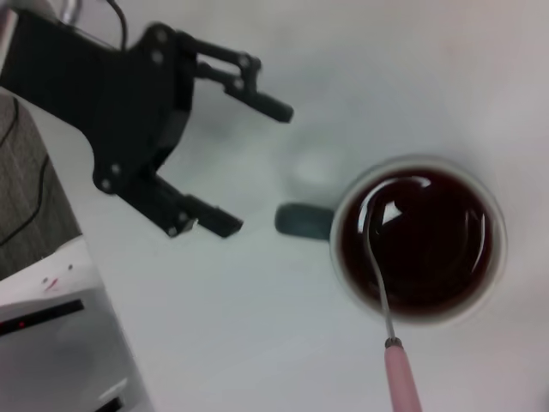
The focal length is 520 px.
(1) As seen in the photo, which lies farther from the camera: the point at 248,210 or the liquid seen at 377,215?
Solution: The point at 248,210, by depth.
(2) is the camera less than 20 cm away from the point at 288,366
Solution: no
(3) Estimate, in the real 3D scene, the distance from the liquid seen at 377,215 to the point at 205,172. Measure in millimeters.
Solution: The distance is about 123 mm.
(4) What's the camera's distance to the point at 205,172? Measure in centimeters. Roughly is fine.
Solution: 35 cm.
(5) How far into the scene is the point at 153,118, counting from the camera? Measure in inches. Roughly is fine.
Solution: Close to 10 in.
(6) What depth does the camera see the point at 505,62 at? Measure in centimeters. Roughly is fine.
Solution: It's roughly 31 cm from the lens.
